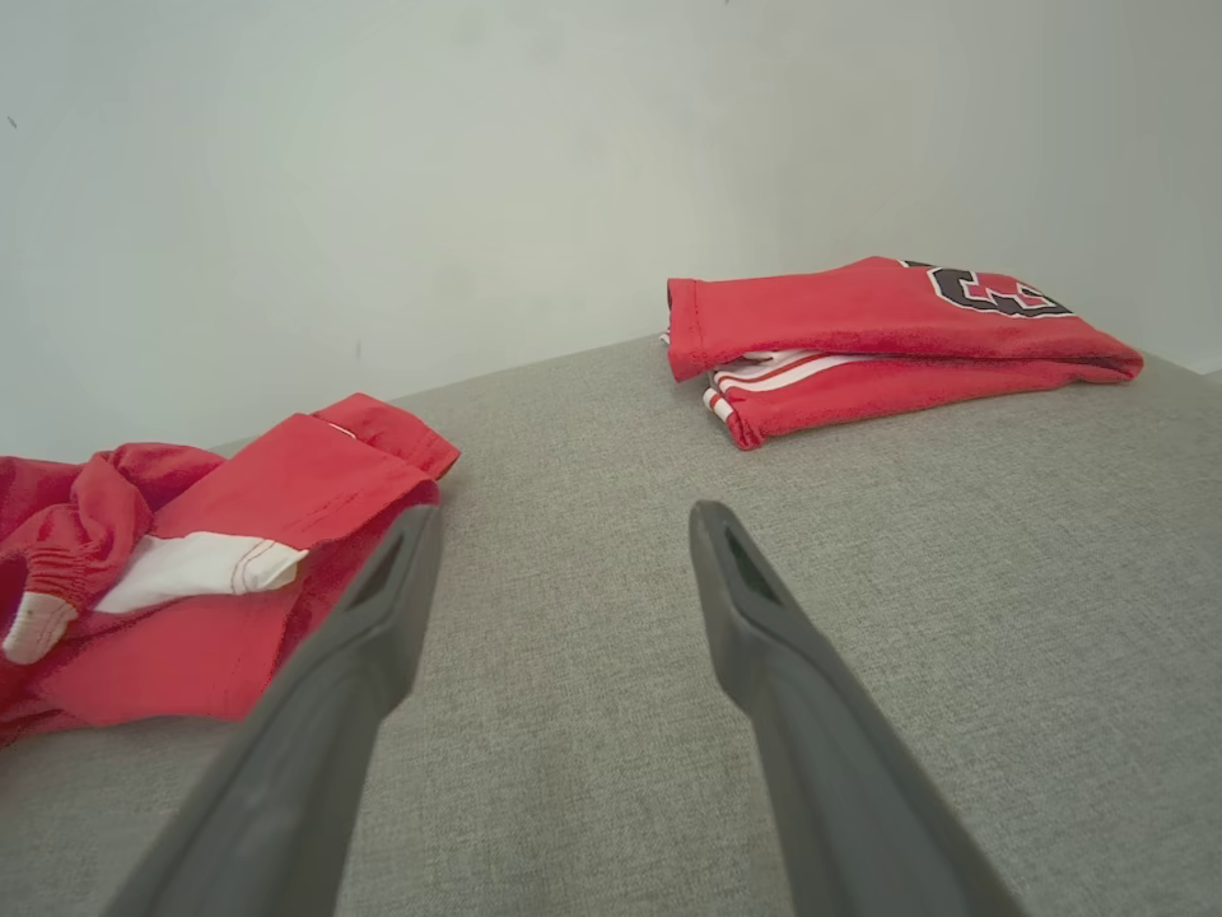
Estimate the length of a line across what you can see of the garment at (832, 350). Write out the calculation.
Real size ≈ 20.8 cm
Endpoints: (671, 368), (1086, 323)
Apparent size = √((1086 − 671)² + (368 − 323)²) = 417 px
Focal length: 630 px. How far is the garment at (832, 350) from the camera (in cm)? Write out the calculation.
Distance = focal length × real size ÷ apparent size = 630 × 20.8 ÷ 417 = 31.4 cm
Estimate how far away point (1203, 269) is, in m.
0.664
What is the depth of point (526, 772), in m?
0.177
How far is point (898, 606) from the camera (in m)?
0.201
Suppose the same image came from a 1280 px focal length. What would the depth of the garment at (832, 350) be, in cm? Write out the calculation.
Distance = focal length × real size ÷ apparent size = 1280 × 20.8 ÷ 417 = 63.8 cm
